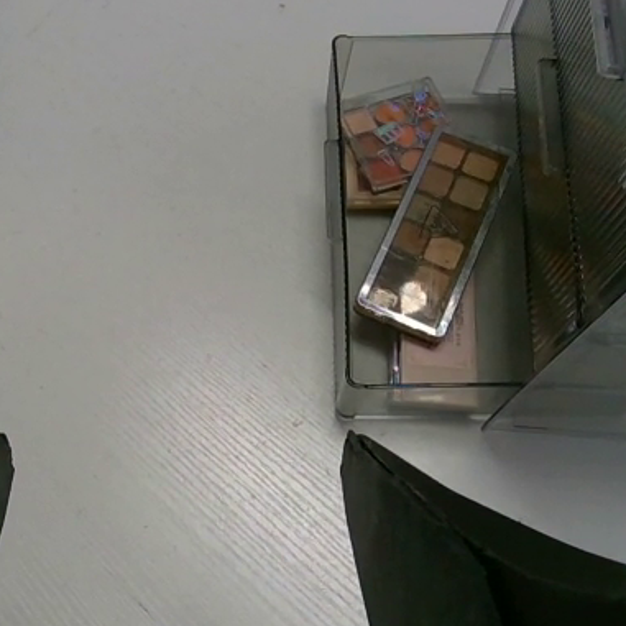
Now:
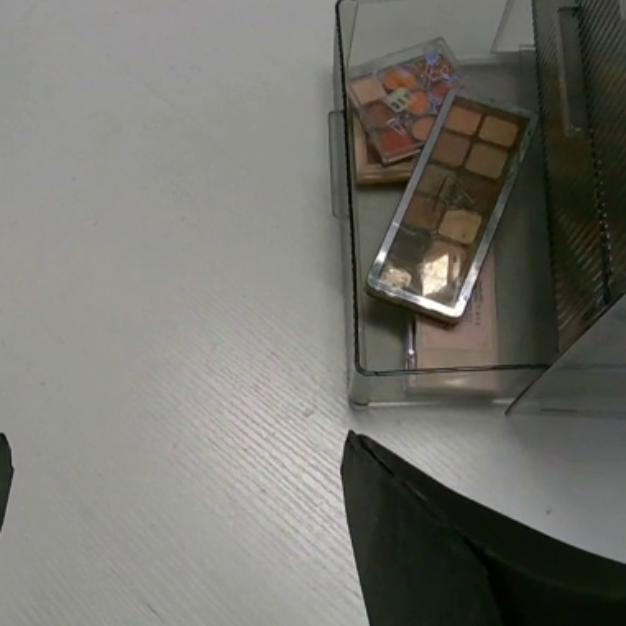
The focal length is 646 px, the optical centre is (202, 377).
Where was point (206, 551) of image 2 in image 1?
[197, 552]
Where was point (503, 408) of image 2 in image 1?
[479, 424]
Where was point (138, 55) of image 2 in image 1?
[141, 76]
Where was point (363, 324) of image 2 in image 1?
[352, 340]
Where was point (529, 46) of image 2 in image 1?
[509, 90]
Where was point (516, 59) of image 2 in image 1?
[496, 101]
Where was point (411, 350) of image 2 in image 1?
[396, 367]
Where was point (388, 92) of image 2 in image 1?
[379, 125]
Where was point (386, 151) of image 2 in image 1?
[376, 180]
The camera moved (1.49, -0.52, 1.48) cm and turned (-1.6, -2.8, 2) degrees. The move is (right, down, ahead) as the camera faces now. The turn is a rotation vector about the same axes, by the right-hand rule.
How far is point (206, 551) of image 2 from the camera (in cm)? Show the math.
Same point in image 1: (197, 552)
Lens distortion: small
Without the rotation = (197, 552) rotated by (1.6, 2.8, -2) degrees = (234, 532)
Parallax in x = 234 − 206 = 28 px
Pixels from centre = 234 − 202 = 32 px
Depth = (focal length × move right − pixels from centre × move ahead) / parallax = (646 × 1.49 − 32 × 1.48) / 28 = (962.54 − 47.36) / 28 = 915.18 / 28 = 32.7 cm
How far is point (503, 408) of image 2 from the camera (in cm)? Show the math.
Same point in image 1: (479, 424)
Lens distortion: small
Without the rotation = (479, 424) rotated by (1.6, 2.8, -2) degrees = (518, 396)
Parallax in x = 518 − 503 = 15 px
Pixels from centre = 518 − 202 = 316 px
Depth = (focal length × move right − pixels from centre × move ahead) / parallax = (646 × 1.49 − 316 × 1.48) / 15 = (962.54 − 467.68) / 15 = 494.86 / 15 = 33.0 cm
